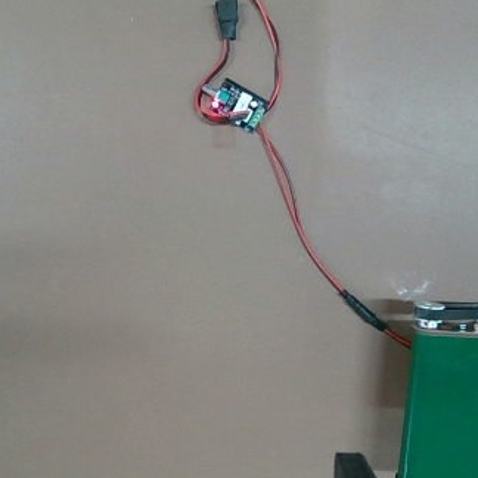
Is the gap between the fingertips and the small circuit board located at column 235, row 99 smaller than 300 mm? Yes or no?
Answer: no
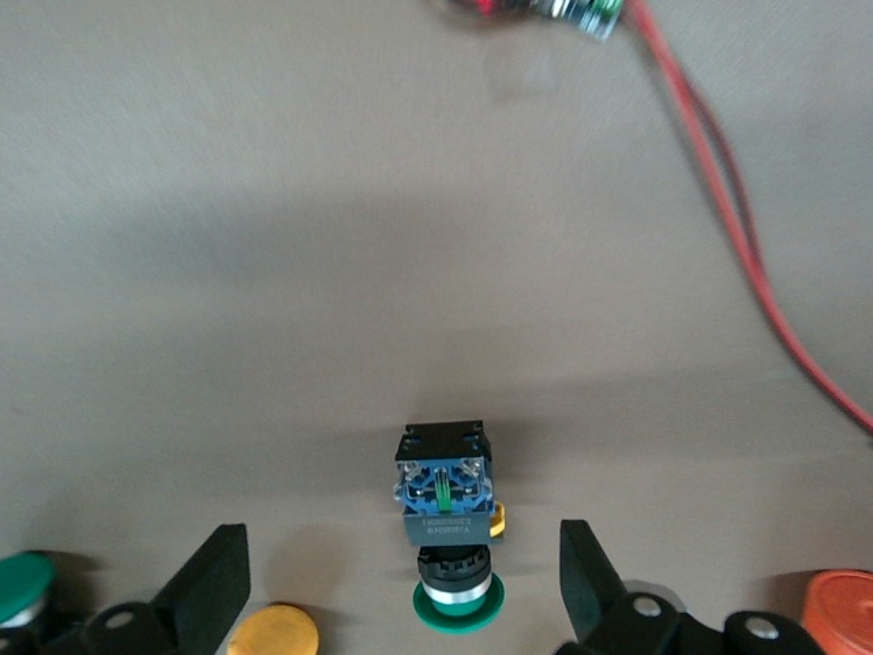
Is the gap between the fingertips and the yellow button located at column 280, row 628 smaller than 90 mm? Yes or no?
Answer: no
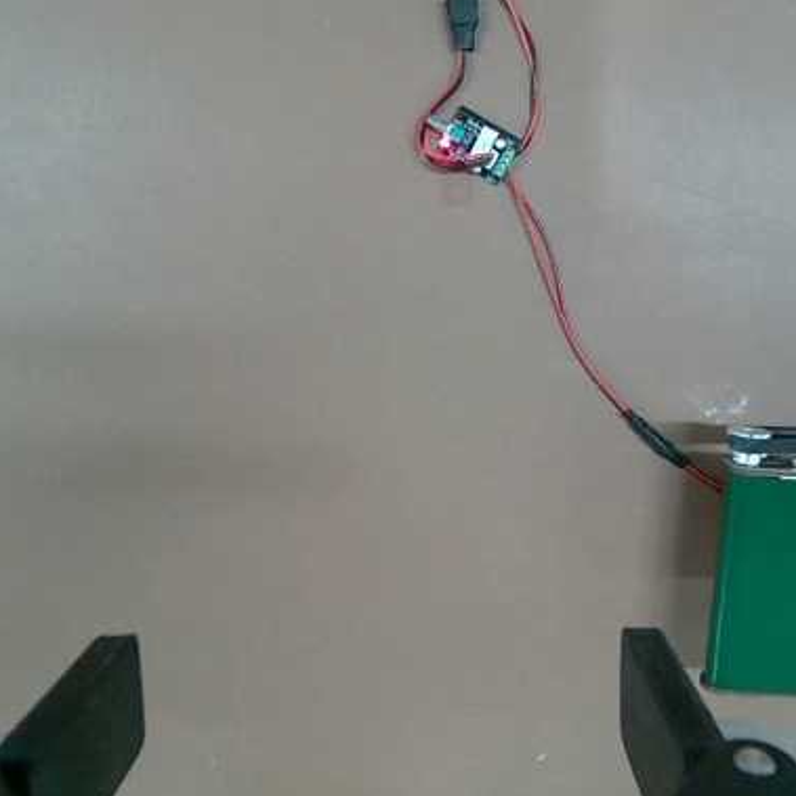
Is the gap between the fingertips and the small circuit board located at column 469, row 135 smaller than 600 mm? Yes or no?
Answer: yes
